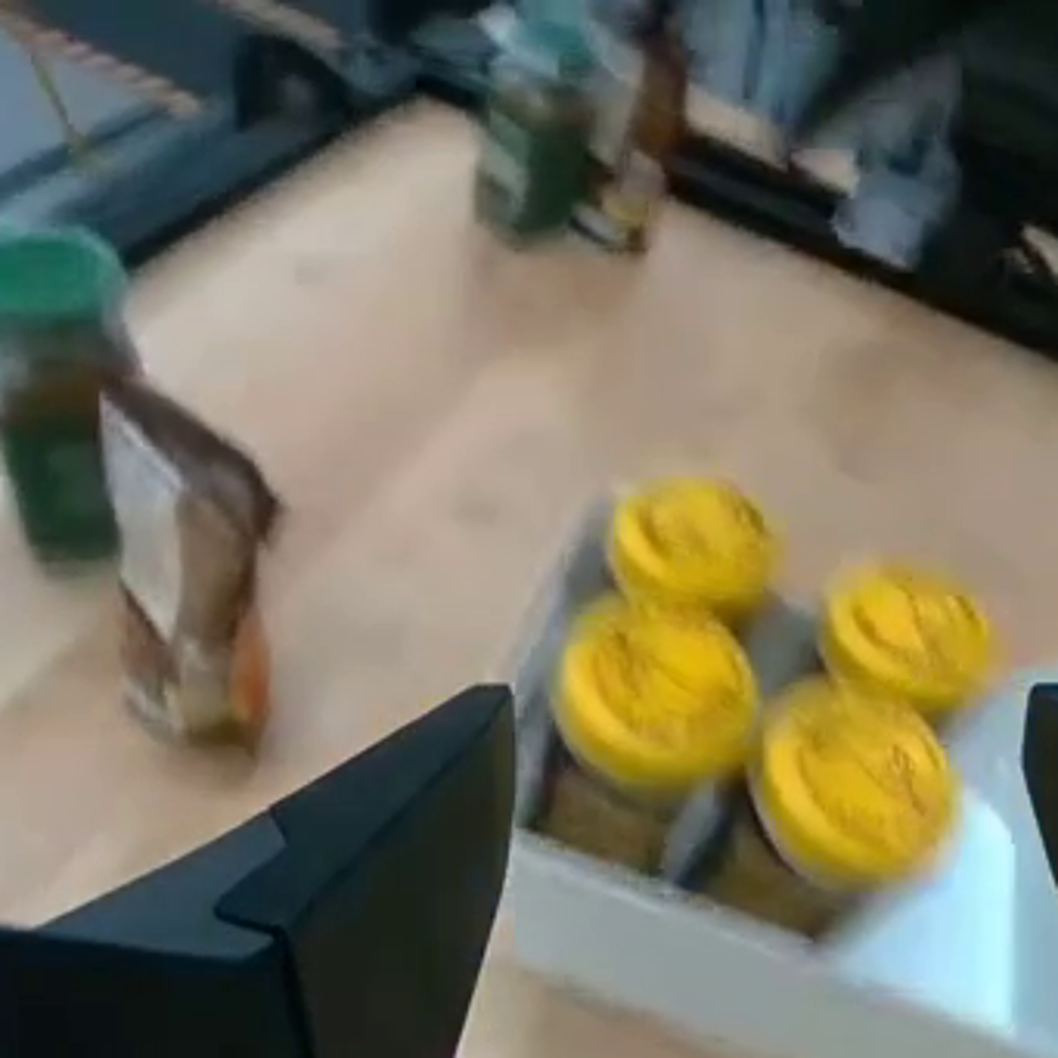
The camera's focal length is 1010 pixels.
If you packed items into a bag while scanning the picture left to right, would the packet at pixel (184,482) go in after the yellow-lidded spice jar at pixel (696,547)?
no

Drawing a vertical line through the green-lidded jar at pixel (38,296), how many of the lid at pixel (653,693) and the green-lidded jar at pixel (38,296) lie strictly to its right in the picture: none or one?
one

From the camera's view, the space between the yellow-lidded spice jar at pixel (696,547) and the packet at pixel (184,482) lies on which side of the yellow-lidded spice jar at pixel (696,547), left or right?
left

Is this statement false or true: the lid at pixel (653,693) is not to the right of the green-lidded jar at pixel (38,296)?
false

